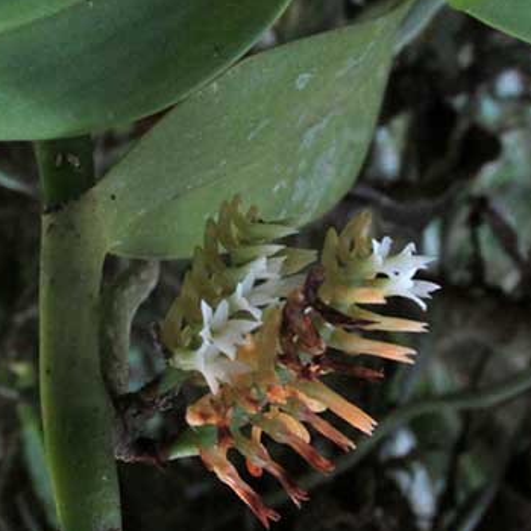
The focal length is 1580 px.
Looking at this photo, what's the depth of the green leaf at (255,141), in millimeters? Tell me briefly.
The green leaf at (255,141) sits about 240 millimeters away.
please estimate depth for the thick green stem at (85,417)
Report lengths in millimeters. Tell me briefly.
It's about 207 millimeters away.
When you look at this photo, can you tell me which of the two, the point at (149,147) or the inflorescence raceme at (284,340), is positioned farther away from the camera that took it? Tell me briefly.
The farther one is the point at (149,147).
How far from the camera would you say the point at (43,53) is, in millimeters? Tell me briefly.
219 millimeters.
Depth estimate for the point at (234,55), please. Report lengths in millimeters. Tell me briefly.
Maybe 224 millimeters.
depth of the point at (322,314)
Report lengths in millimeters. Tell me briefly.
Looks like 190 millimeters.
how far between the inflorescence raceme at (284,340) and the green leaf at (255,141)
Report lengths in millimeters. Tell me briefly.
It comes to 61 millimeters.
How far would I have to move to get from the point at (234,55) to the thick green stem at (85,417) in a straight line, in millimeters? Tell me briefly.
58 millimeters
